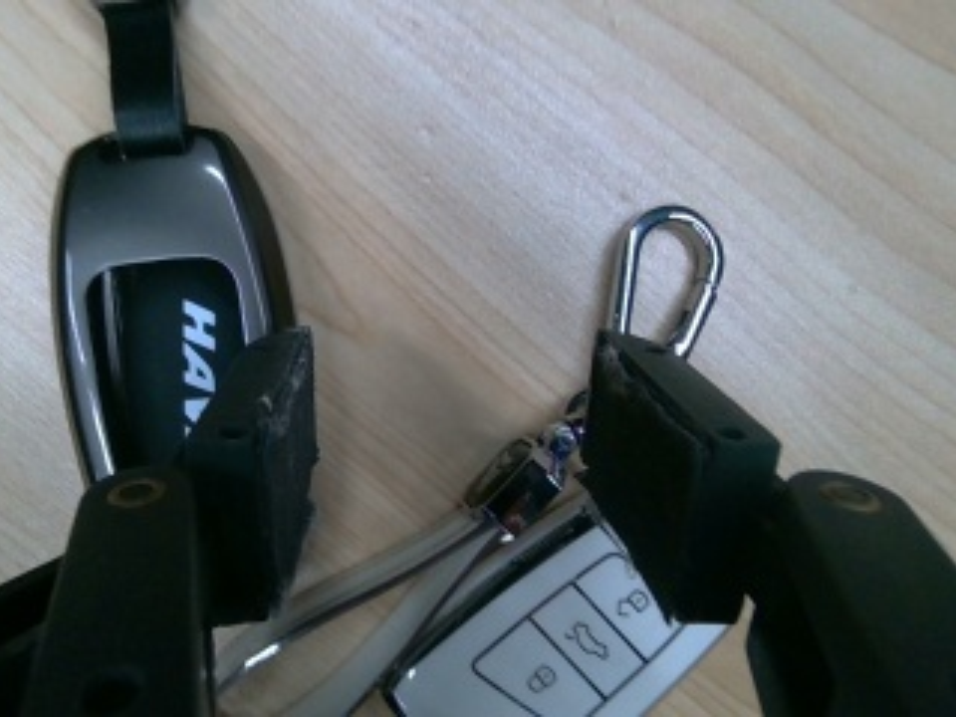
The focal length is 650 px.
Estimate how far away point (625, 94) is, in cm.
12.9
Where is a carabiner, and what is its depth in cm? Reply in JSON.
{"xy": [706, 246], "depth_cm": 13.0}
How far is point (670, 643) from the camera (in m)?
0.116
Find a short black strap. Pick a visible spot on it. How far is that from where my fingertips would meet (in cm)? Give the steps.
Where the fingertips would meet: pixel (450, 396), depth: about 11.2 cm
Short black strap: pixel (147, 97), depth: about 10.8 cm
Ahead = object depth - fingertip depth = 10.8 - 11.2 = -0.4 cm
Right of the fingertips: about -5.1 cm
Down from the fingertips: about -5.0 cm
Total distance = sqrt(ahead^2 + right^2 + down^2) = sqrt((-0.4)^2 + (-5.1)^2 + (-5.0)^2) = 7.2 cm
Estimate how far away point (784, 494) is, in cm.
6.8
